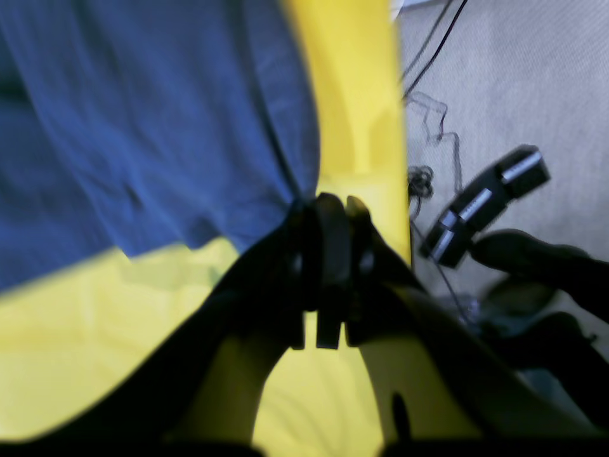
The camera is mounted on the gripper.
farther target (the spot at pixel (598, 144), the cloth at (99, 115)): The spot at pixel (598, 144)
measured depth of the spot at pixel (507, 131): 84 centimeters
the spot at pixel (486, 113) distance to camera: 83 centimeters
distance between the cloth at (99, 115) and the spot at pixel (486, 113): 90 centimeters
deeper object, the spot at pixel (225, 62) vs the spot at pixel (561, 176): The spot at pixel (561, 176)
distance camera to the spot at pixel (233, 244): 17 centimeters
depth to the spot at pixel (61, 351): 22 centimeters
